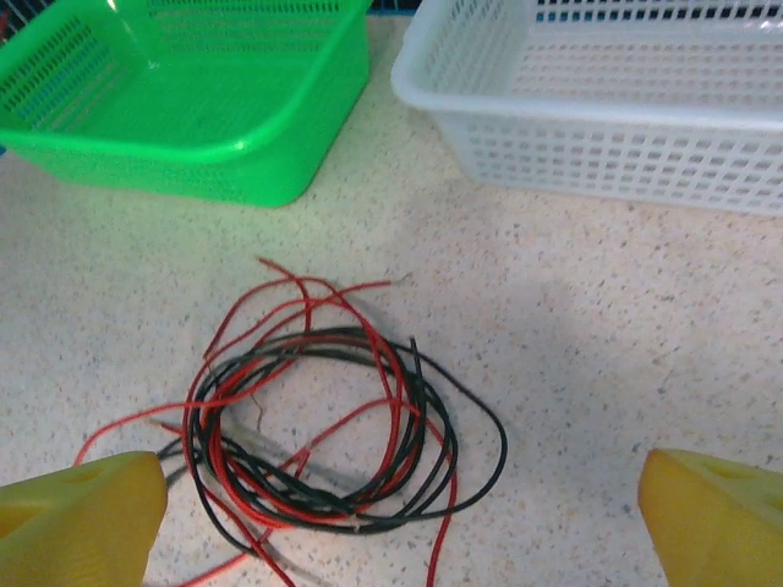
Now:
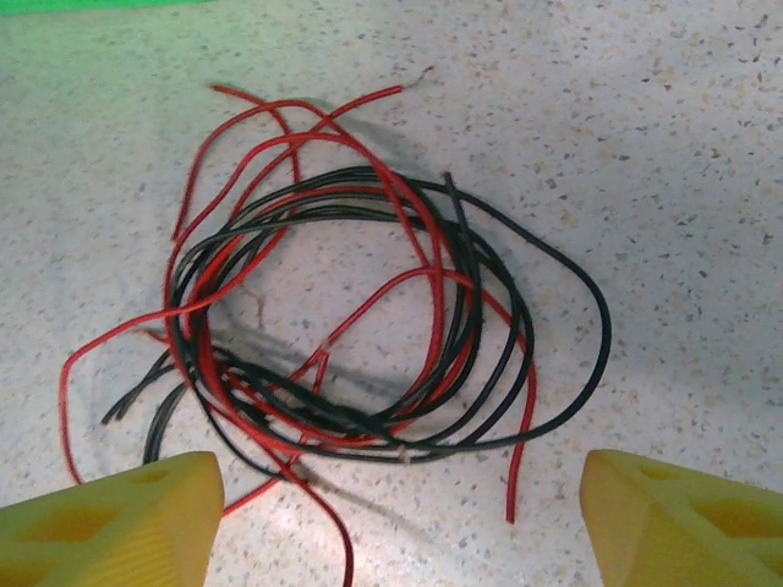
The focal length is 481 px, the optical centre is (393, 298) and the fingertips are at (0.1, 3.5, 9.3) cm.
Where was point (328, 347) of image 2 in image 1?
[310, 448]
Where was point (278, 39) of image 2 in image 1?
[311, 239]
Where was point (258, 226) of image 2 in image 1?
[275, 355]
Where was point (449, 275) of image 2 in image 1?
[405, 407]
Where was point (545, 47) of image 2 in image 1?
[481, 275]
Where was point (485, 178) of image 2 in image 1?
[436, 347]
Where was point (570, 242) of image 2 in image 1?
[487, 395]
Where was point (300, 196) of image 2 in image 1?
[308, 340]
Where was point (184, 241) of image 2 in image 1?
[211, 361]
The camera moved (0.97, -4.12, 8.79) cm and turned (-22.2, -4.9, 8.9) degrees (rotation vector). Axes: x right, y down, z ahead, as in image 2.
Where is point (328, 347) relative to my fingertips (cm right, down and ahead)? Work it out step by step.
In image 1: (310, 448)
Lens distortion: small
With the camera's turn undone = (310, 448) rotated by (22.2, 4.9, -8.9) degrees = (364, 264)
Disparity in y = 264 - 347 = -83 px
Pixels from centre = 264 - 298 = -34 px
Depth = (focal length * move down - pixels from centre * move ahead) / disparity = (481 * (-4.12) - (-34) * 8.79) / (-83) = (-1981.72 - (-298.86)) / (-83) = -1682.86 / (-83) = 20.3 cm
Right of the camera = (x - centre x) * depth / focal length = (328 - 393) * 20.3 / 481 = -2.7 cm
Down from the camera = (y - centre y) * depth / focal length = (347 - 298) * 20.3 / 481 = 2.1 cm
From the fingertips = (right, down, depth) - fingertips = (-2.7, 2.1, 20.3) - (0.1, 3.5, 9.3) = (-2.8, -1.4, 11.0) cm
Would closing now pinch that exact spot? no
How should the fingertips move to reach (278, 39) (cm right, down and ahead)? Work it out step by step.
In image 1: (311, 239)
Lens distortion: small
With the camera's turn undone = (311, 239) rotated by (22.2, 4.9, -8.9) degrees = (321, 45)
Disparity in x = 321 - 278 = 43 px
Pixels from centre = 321 - 393 = -72 px
Depth = (focal length * move right - pixels from centre * move ahead) / disparity = (481 * 0.97 - (-72) * 8.79) / 43 = (466.57 - (-632.88)) / 43 = 1099.45 / 43 = 25.6 cm
Right of the camera = (x - centre x) * depth / focal length = (278 - 393) * 25.6 / 481 = -6.1 cm
Down from the camera = (y - centre y) * depth / focal length = (39 - 298) * 25.6 / 481 = -13.8 cm
From the fingertips = (right, down, depth) - fingertips = (-6.1, -13.8, 25.6) - (0.1, 3.5, 9.3) = (-6.2, -17.3, 16.3) cm
Would closing now pinch that exact spot? no
